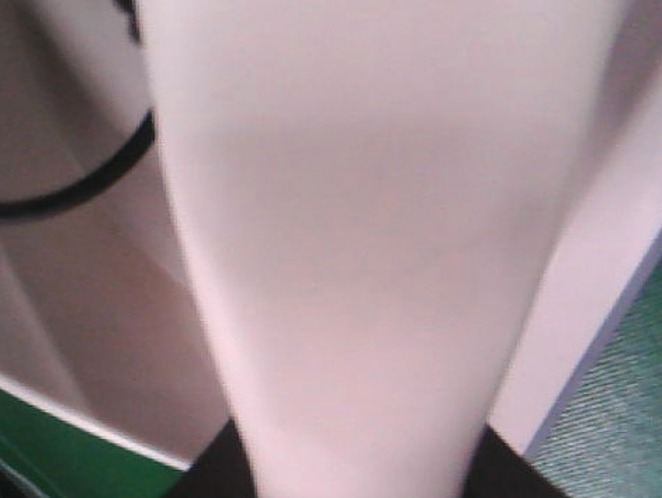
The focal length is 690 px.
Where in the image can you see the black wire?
(38,204)

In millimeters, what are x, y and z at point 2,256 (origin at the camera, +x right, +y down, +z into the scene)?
(-73, 2, 157)

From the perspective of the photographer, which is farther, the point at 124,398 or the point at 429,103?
the point at 124,398

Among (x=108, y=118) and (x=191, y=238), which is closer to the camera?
(x=191, y=238)

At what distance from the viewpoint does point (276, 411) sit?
0.277ft

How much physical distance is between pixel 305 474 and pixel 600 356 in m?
0.11

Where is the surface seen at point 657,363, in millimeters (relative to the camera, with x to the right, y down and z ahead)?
(79, 28, 168)

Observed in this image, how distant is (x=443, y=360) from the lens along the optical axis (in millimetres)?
80

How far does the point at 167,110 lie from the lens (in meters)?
0.07

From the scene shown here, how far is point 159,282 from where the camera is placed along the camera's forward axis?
197 mm

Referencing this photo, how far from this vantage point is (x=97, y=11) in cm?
18.1

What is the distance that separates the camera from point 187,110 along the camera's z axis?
0.234ft

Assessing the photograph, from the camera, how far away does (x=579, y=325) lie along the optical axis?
0.17 meters

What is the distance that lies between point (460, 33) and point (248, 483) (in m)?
0.06

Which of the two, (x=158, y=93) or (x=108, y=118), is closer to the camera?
(x=158, y=93)

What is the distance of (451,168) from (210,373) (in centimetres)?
12.6

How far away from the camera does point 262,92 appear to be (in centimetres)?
7.0

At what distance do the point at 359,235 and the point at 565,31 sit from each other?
0.098 ft
